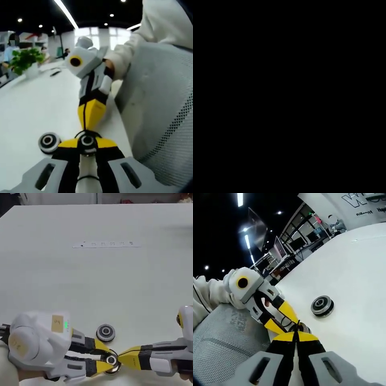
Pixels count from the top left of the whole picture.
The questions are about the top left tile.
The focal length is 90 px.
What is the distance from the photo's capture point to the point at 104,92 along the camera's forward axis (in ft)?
0.465

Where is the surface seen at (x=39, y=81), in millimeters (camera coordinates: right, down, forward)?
(-373, -103, 466)

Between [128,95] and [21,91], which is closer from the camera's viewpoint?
[128,95]

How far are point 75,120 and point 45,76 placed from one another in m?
0.562

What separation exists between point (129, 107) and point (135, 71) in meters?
0.094

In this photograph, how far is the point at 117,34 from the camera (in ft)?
12.861

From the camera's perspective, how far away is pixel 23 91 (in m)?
0.341

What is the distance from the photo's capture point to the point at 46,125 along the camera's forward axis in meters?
0.164

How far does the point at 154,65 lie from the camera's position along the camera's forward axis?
14.6 cm

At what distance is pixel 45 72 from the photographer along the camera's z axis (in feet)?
2.304

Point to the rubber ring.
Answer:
(84,133)

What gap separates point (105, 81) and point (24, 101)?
1.089 ft

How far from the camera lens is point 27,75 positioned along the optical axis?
561mm

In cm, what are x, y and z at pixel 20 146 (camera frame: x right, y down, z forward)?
(-15.4, 10.5, 10.2)

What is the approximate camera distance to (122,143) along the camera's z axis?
0.430 feet

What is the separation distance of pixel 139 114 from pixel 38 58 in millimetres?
770

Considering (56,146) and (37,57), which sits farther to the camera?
(37,57)

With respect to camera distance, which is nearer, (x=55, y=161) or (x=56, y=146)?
(x=55, y=161)
